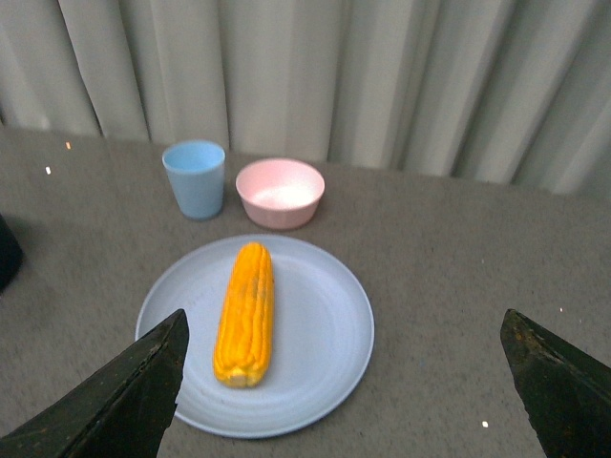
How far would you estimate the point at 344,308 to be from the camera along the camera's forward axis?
0.399 m

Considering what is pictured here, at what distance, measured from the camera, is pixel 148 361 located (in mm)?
78

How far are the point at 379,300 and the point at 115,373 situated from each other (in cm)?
37.7

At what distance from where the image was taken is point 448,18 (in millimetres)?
525

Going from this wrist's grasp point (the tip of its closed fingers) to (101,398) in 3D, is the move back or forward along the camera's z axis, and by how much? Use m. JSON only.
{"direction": "back", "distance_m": 0.033}

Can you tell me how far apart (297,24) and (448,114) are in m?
0.266

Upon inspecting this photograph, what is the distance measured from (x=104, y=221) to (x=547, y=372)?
528mm

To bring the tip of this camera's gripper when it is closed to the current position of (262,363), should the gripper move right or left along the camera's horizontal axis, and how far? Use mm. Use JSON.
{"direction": "left", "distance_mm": 44}

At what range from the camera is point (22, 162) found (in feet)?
1.944

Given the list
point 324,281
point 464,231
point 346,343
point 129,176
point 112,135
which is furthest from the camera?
point 112,135

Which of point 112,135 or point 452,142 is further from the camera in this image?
point 112,135

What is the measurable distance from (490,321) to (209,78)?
50.6 centimetres

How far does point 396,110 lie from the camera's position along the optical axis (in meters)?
0.593

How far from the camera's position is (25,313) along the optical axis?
38.7cm

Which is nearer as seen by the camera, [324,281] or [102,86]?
[324,281]

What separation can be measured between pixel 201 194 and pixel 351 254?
0.204 meters

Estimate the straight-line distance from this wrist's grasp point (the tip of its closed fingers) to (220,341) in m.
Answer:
0.245

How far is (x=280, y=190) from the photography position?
562 millimetres

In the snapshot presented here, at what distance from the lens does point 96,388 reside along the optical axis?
0.230ft

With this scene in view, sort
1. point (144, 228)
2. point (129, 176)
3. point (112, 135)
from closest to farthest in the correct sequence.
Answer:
point (144, 228), point (129, 176), point (112, 135)

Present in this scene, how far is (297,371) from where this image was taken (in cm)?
34.9

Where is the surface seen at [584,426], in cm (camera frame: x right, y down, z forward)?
(5.4, 3.7, 7.3)

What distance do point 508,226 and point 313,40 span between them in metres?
0.384

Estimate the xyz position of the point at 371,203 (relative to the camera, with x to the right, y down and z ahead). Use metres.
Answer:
(0.098, -0.045, 0.570)

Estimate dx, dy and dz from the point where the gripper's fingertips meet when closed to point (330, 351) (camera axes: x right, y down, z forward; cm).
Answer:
(1.6, 9.1, 26.6)

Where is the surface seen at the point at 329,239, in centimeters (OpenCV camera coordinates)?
(3.1, 0.7, 50.2)
